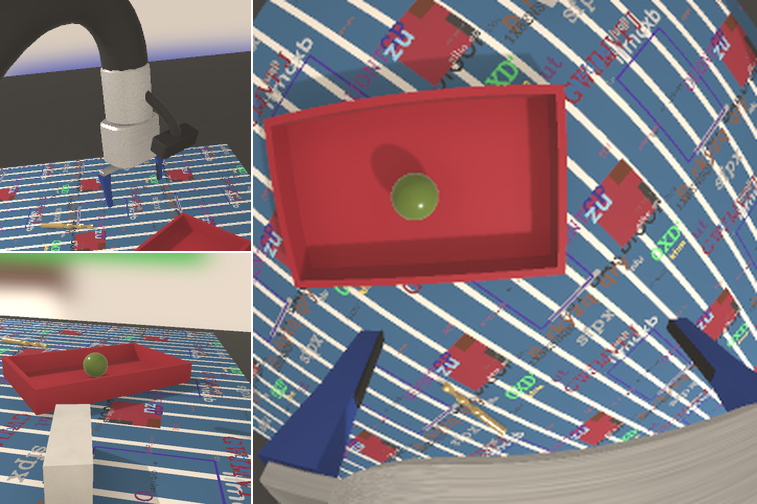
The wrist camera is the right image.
The off-center distance of the ball at [415, 196] from the gripper centerline is 0.065 m to the left.
To center on the drill bit at [476, 408], the arm must translate left.
The along-axis distance from the fingertips to the drill bit at [476, 408] works out to 0.196 m.
Measured along the approach axis, the fingertips are short of the ball at [415, 196] by 0.162 m.
